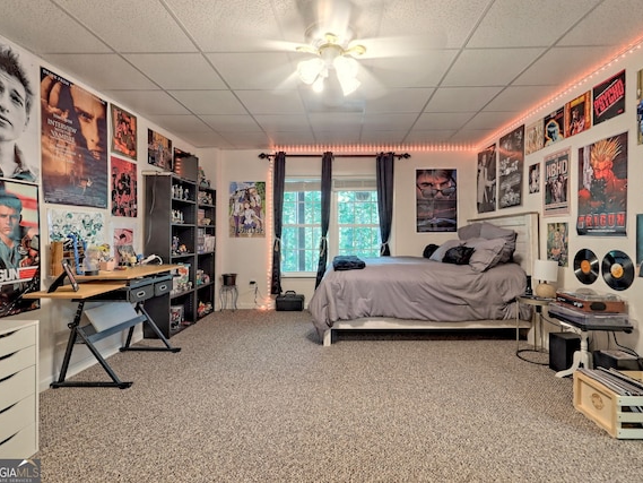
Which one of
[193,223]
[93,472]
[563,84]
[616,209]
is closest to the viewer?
[93,472]

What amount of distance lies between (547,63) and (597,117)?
60cm

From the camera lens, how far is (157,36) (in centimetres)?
218

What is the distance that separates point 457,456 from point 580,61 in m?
2.89

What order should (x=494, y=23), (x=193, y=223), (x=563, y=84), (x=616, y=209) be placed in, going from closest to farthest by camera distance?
(x=494, y=23) → (x=616, y=209) → (x=563, y=84) → (x=193, y=223)

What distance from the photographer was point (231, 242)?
202 inches

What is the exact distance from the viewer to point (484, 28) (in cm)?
204

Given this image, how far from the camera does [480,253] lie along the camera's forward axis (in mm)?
3456

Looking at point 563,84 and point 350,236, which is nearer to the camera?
point 563,84

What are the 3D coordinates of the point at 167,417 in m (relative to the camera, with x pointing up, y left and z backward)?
(-1.07, 0.93, -2.00)

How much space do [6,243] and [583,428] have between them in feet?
12.3

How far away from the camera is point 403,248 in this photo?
16.5 feet

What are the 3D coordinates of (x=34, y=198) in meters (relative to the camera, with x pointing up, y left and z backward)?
(0.31, 2.07, -2.41)

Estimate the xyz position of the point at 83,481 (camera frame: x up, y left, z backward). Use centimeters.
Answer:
(-108, 107, -150)

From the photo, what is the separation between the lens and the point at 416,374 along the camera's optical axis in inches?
101

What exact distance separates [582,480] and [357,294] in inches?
81.5

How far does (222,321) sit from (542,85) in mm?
4320

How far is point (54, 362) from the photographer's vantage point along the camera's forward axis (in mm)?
2565

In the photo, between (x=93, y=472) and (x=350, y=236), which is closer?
(x=93, y=472)

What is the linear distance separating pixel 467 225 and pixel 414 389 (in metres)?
3.05

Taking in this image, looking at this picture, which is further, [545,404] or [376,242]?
[376,242]

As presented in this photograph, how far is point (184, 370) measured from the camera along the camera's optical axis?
8.93 feet

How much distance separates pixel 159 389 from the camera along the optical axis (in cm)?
238
